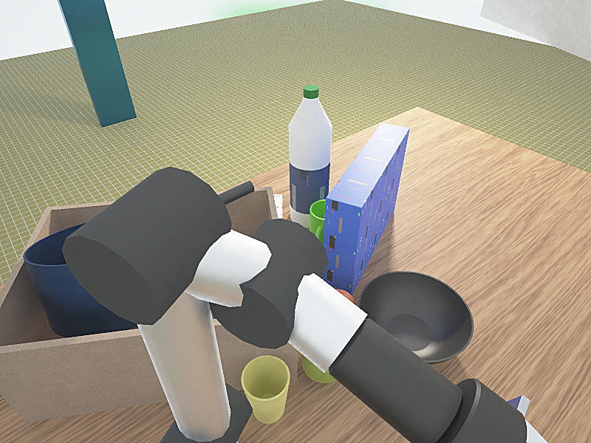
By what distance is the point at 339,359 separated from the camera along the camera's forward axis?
0.258 meters

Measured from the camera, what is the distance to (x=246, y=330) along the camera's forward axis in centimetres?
28.3

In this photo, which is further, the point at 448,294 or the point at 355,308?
the point at 448,294

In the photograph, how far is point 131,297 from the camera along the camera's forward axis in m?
0.215

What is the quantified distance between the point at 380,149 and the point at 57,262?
597 mm

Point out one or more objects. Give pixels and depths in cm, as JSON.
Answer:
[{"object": "bottle", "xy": [309, 156], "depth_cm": 79.8}, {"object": "box", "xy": [363, 206], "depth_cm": 62.4}, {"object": "cup", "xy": [266, 385], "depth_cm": 59.8}, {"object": "bowl", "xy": [419, 314], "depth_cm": 72.1}]

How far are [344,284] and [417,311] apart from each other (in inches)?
5.45

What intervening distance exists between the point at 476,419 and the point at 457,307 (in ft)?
1.602

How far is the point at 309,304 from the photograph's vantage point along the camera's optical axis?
0.266 meters

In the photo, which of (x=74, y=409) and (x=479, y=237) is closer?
(x=74, y=409)

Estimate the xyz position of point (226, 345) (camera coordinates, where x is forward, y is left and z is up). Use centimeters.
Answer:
(53.9, 9.3, -16.7)

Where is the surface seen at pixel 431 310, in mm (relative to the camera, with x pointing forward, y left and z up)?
(718, -244, -160)

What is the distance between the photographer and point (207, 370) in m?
0.306

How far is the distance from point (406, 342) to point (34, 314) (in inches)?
23.49

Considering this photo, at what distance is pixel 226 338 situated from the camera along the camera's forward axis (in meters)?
0.530

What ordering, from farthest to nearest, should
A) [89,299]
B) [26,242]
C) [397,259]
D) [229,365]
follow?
[26,242] > [397,259] > [229,365] > [89,299]

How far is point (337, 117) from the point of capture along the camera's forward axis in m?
2.838

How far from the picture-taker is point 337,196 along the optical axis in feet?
2.114
